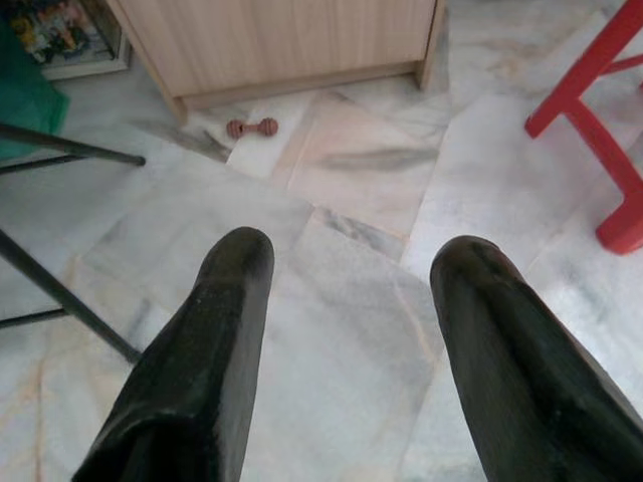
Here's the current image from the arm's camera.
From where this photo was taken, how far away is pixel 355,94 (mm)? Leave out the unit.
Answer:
959
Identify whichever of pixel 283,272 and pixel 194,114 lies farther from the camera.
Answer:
pixel 194,114
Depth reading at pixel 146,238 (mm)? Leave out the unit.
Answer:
832
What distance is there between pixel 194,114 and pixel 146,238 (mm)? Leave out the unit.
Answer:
323
